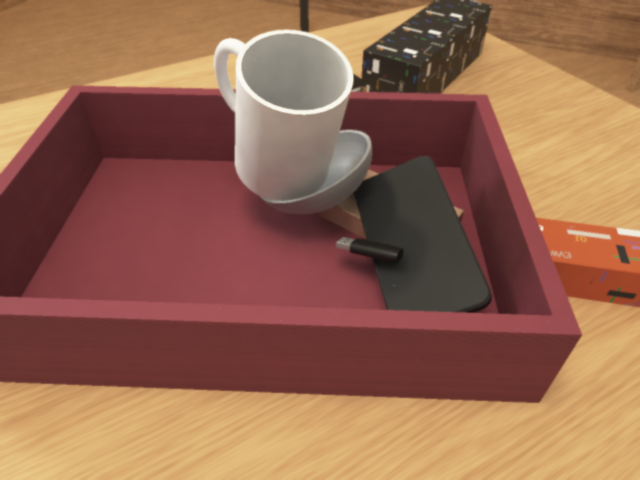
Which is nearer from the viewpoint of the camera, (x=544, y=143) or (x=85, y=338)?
(x=85, y=338)

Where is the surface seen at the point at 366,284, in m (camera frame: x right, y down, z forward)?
(0.036, 0.034, 0.389)

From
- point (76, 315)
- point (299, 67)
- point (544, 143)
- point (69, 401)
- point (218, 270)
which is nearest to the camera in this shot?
point (76, 315)

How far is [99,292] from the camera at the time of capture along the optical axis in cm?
38.3

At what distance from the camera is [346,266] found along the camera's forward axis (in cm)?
40.3

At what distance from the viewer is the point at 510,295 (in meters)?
0.346

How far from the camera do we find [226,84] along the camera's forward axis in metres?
0.395

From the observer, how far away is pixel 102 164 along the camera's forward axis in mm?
499

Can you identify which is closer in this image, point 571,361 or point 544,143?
point 571,361

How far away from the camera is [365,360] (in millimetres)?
296

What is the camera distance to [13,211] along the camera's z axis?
367 mm

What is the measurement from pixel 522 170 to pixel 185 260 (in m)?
0.333

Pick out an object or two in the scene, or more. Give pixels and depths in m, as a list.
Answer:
- phone [425, 240]: 0.373 m
- box [427, 49]: 0.546 m

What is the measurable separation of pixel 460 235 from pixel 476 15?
0.381 meters

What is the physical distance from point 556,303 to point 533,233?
0.188 feet

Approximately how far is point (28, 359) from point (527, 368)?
301mm

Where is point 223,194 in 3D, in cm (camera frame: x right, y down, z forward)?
(-8.9, -4.2, 46.7)

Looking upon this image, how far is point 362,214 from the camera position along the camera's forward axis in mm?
410
